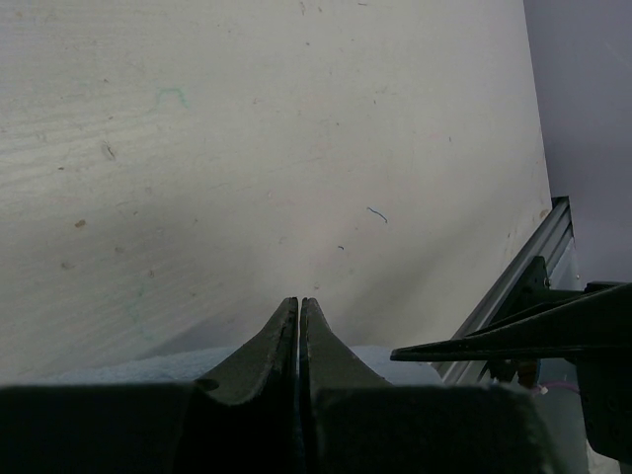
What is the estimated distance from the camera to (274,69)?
0.20m

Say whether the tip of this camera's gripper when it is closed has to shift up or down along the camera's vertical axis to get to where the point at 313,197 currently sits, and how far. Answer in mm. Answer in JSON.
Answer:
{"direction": "up", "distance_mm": 49}

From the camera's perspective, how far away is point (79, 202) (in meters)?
0.14

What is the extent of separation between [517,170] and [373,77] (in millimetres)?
298

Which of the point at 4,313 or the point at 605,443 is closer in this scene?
the point at 4,313

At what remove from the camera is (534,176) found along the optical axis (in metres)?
0.53

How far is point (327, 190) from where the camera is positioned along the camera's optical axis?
23.0 centimetres

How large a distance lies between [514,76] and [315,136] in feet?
1.28

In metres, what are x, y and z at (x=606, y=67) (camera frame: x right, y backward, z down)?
(0.402, -0.538, -0.244)

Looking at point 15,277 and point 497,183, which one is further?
point 497,183

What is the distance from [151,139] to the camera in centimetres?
15.6

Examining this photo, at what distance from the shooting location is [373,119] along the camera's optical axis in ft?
0.87

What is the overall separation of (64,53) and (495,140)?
409mm

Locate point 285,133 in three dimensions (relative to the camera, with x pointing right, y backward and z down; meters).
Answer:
(-0.020, -0.208, -0.057)

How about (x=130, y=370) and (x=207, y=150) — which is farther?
(x=207, y=150)

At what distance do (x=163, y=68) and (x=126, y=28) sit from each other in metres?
0.02

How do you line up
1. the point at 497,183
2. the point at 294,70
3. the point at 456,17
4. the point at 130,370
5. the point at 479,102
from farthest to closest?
the point at 497,183 > the point at 479,102 > the point at 456,17 > the point at 294,70 > the point at 130,370

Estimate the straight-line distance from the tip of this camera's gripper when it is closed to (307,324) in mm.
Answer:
37

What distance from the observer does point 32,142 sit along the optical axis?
12.7 cm

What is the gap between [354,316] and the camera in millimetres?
243

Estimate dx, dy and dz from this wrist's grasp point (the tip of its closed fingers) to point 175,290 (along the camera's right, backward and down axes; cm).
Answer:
(-5.4, -1.3, -0.3)

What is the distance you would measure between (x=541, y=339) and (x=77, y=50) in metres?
0.19

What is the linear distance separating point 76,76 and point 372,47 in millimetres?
195

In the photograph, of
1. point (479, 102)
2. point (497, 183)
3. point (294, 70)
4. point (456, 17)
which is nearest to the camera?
point (294, 70)

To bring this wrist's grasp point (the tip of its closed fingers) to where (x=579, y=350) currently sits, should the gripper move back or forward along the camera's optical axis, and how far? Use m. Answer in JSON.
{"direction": "back", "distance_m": 0.029}

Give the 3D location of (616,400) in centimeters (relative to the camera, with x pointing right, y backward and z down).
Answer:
(11.0, -14.3, 6.0)

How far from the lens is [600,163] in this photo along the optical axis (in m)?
0.59
